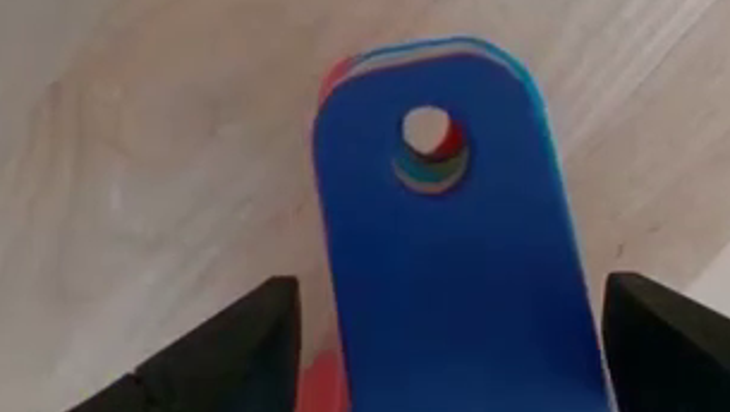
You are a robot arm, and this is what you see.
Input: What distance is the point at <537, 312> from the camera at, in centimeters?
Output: 9.8 centimeters.
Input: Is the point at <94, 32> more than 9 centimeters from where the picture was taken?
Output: Yes.
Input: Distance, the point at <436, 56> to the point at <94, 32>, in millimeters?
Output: 74 millimeters.
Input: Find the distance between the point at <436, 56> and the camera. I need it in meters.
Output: 0.098 meters.
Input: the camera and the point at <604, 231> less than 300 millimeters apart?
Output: Yes.
